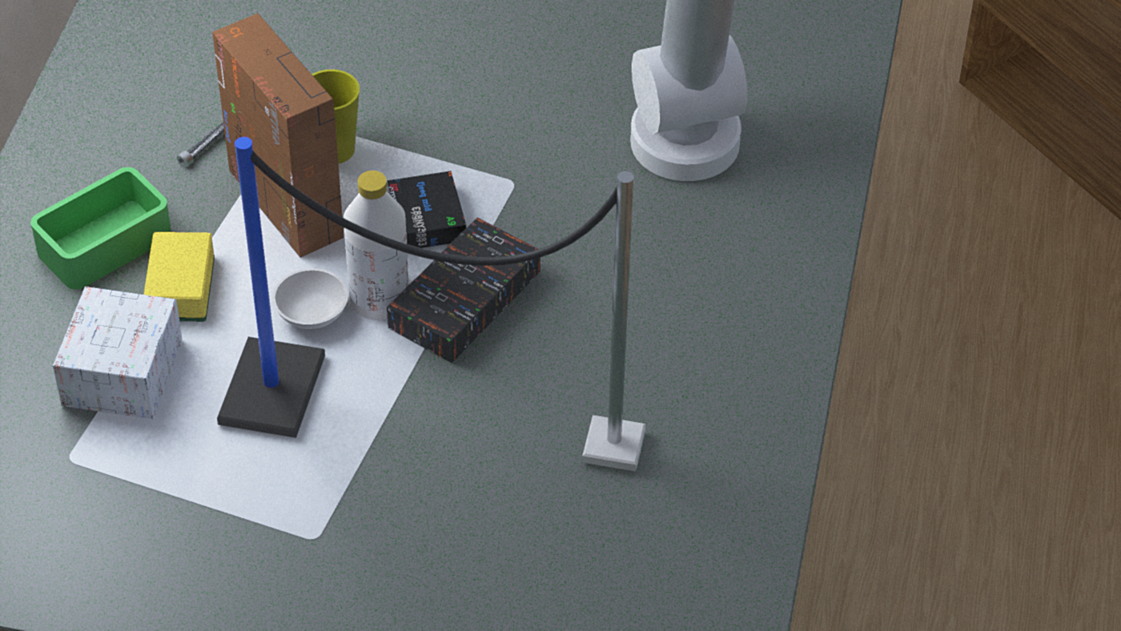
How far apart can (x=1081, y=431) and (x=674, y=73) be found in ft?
4.010

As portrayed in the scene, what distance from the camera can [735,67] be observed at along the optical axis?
2810 mm

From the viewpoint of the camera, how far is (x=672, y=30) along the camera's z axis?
2.742 m

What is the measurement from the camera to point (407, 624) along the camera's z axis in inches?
97.22

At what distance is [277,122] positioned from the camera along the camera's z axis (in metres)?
2.664

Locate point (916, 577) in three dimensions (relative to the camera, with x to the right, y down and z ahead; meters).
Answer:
(0.503, 0.370, 3.546)

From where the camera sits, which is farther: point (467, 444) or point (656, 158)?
point (656, 158)

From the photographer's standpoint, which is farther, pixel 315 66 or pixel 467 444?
pixel 315 66

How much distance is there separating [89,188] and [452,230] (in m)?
0.406

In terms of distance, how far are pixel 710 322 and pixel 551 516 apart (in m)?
0.318

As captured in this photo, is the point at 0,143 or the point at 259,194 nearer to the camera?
the point at 259,194

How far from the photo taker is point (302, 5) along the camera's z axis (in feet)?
10.094

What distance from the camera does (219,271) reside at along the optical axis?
2.779 meters

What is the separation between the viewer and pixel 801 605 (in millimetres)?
3512

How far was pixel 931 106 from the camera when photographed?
4.189 metres

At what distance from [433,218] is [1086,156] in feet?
5.391

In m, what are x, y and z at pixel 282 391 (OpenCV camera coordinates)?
(-0.293, 0.081, 2.645)

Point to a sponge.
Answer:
(182, 271)
